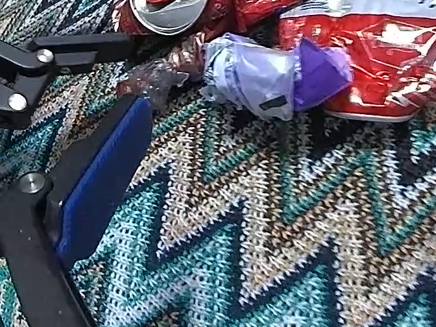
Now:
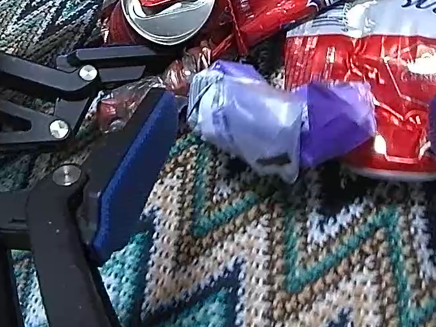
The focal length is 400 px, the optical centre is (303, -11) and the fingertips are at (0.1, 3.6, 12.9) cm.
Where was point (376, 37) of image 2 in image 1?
[352, 16]
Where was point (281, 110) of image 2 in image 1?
[280, 62]
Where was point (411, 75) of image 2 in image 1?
[380, 44]
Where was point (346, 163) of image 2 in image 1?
[329, 110]
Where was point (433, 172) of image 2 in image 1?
[398, 115]
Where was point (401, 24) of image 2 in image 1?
[372, 6]
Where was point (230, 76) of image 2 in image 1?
[237, 42]
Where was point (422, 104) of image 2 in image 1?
[390, 67]
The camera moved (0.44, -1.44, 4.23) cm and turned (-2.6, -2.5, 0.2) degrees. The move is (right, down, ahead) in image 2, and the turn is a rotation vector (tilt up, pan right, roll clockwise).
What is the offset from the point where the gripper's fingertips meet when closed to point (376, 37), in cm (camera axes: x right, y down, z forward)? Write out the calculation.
Match in image 1: (352, 16)
Lens distortion: small
With the camera's turn undone = (352, 16) rotated by (2.6, 2.5, -0.2) degrees = (370, -2)
Parallax in y = -2 − 37 = -39 px
Pixels from centre = -2 − (-11) = 9 px
Depth = (focal length × move down − pixels from centre × move ahead) ÷ parallax = (400 × (-1.44) − 9 × 4.23) ÷ (-39) = (-576 − 38.07) ÷ (-39) = -614.07 ÷ (-39) = 15.7 cm
Right of the camera = (x − centre x) × depth ÷ focal length = (376 − 303) × 15.7 ÷ 400 = 2.9 cm
Down from the camera = (y − centre y) × depth ÷ focal length = (37 − (-11)) × 15.7 ÷ 400 = 1.9 cm
Offset = (right, down, depth) − fingertips = (2.9, 1.9, 15.7) − (0.1, 3.6, 12.9) = (2.8, -1.7, 2.8) cm
Between the fingers? no
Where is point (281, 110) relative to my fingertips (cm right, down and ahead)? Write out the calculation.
Match in image 1: (280, 62)
Lens distortion: small
With the camera's turn undone = (280, 62) rotated by (2.6, 2.5, -0.2) degrees = (298, 43)
Parallax in y = 43 − 110 = -67 px
Pixels from centre = 43 − (-11) = 54 px
Depth = (focal length × move down − pixels from centre × move ahead) ÷ parallax = (400 × (-1.44) − 54 × 4.23) ÷ (-67) = (-576 − 228.42) ÷ (-67) = -804.42 ÷ (-67) = 12.0 cm
Right of the camera = (x − centre x) × depth ÷ focal length = (281 − 303) × 12.0 ÷ 400 = -0.7 cm
Down from the camera = (y − centre y) × depth ÷ focal length = (110 − (-11)) × 12.0 ÷ 400 = 3.6 cm
Offset = (right, down, depth) − fingertips = (-0.7, 3.6, 12.0) − (0.1, 3.6, 12.9) = (-0.8, 0.0, -0.9) cm
Between the fingers? yes
